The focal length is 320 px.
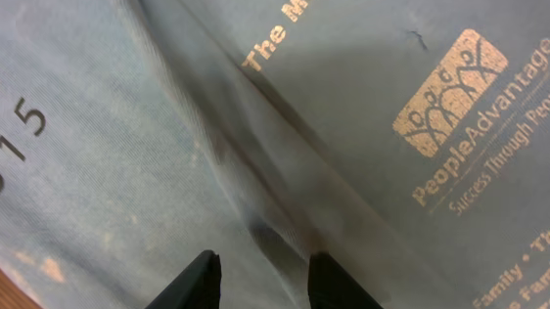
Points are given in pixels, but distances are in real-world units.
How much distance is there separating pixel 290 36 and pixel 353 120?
0.037m

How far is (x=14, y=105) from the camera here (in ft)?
0.390

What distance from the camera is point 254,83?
0.112 meters

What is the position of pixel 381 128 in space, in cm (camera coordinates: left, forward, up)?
(-3.7, 11.1, 0.9)

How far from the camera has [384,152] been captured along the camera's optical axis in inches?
4.40

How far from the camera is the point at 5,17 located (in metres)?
0.116

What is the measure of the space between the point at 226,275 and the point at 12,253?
8.5 cm

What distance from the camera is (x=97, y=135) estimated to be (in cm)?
11.8

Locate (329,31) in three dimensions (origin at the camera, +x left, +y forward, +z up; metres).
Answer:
(-0.018, 0.108, 0.042)

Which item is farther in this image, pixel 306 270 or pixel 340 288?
pixel 306 270

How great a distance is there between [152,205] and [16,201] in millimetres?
55

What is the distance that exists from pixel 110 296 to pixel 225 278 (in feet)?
0.155

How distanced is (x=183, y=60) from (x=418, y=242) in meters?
0.106

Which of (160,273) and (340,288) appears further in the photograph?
(160,273)

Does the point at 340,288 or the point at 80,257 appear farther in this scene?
the point at 80,257

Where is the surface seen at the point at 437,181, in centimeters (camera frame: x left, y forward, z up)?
(-5.6, 11.2, -0.9)

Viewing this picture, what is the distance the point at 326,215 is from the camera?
11.6cm

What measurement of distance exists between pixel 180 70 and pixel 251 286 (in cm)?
8.4

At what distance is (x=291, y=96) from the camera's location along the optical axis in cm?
11.2

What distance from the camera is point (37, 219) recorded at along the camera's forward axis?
0.120m

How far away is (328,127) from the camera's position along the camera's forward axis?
0.112m
